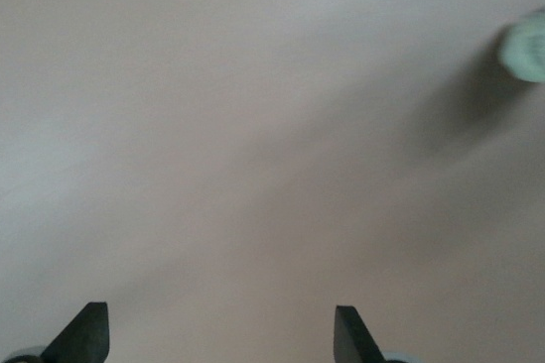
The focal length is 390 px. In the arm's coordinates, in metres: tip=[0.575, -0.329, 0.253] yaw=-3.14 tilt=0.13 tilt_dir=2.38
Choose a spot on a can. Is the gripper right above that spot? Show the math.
Can: pixel (533, 44)
Spot straight below the gripper: (214, 197)
Gap right in the image ~ 0.335 m
Gap up in the image ~ 0.154 m
Image right, in the arm's axes = (cos(yaw), sin(yaw)) = (cos(-3.14), sin(-3.14)) = (-1.000, -0.002)
Image up, in the arm's axes = (-sin(yaw), cos(yaw)) = (0.002, -1.000)
Move = gap right * image right + gap up * image up = 0.335 * (-1.000, -0.002) + 0.154 * (0.002, -1.000) = (-0.335, -0.155) m
New position = tip + move = (0.575, -0.329) + (-0.335, -0.155) = (0.240, -0.484) m
Length of the move = sqrt((-0.335)**2 + (-0.155)**2) = 0.369 m
Lined up (within 0.02 m)? 0.369 >= 0.02, so no
